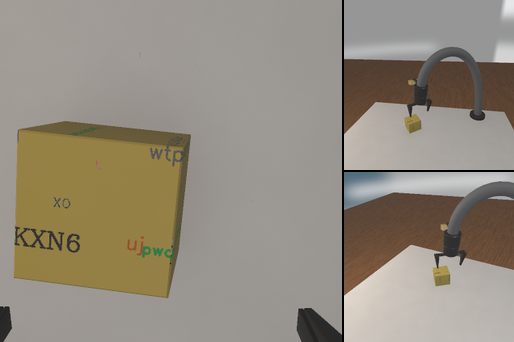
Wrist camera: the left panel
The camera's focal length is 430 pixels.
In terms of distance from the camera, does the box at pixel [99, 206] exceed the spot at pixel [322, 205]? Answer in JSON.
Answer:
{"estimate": false}
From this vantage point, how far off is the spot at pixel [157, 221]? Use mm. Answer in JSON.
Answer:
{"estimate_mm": 182}
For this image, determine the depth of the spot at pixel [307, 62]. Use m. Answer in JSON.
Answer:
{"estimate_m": 0.224}
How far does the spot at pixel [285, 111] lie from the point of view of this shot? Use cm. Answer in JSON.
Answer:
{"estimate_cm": 22.9}
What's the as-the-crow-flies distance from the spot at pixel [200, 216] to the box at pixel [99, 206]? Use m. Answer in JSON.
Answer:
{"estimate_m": 0.077}
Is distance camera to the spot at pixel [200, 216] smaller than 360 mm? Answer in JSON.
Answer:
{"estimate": true}
